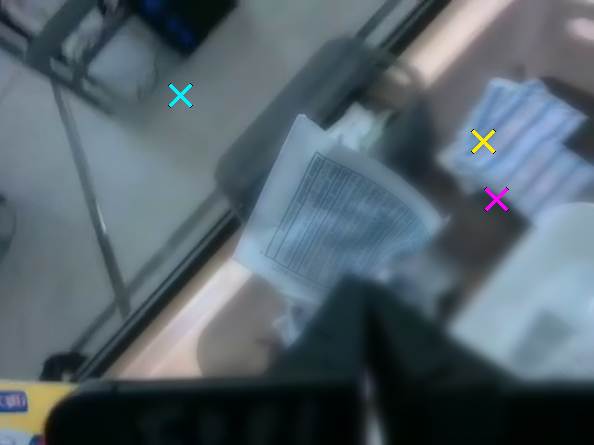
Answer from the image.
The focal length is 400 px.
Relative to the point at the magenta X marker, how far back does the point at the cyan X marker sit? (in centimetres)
202.2
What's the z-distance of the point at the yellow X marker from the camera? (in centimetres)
32.5
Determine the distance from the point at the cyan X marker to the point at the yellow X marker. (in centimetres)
227.4
